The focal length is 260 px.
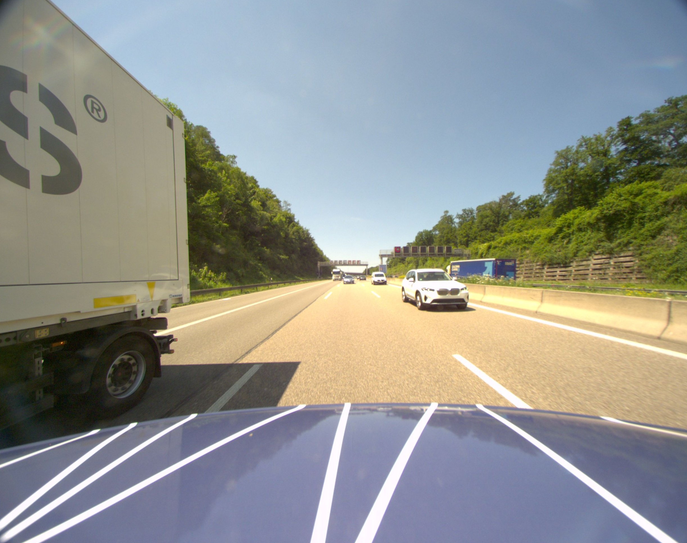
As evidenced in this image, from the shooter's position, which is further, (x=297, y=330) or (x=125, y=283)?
(x=297, y=330)

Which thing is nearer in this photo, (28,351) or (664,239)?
(28,351)

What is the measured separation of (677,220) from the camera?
23.5m

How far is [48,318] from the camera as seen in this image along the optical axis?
7.39ft

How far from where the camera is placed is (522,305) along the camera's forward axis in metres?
9.42

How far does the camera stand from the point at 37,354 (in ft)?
7.18

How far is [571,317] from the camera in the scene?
722 cm

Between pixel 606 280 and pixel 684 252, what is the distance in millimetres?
7062

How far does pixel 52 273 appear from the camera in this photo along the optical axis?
2.30 meters

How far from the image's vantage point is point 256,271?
41522mm

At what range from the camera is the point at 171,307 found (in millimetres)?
3767

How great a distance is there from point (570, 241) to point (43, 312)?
47.5 meters

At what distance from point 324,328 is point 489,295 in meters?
8.27

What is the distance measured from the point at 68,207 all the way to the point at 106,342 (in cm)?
155

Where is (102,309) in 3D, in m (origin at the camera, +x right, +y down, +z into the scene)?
(-2.53, 0.40, 2.73)

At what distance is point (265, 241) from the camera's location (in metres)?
65.1

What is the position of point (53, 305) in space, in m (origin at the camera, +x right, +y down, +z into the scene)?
(-2.54, 0.30, 2.29)

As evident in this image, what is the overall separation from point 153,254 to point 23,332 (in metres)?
1.58

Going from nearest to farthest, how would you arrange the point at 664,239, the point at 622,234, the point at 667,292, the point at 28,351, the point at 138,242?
the point at 28,351
the point at 138,242
the point at 667,292
the point at 664,239
the point at 622,234

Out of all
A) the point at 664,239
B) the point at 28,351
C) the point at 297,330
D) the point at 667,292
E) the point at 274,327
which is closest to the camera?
the point at 28,351

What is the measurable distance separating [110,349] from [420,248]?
5819 cm

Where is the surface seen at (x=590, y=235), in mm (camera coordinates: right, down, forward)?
(31180, -4562, 31899)

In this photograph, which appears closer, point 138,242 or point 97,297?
point 97,297
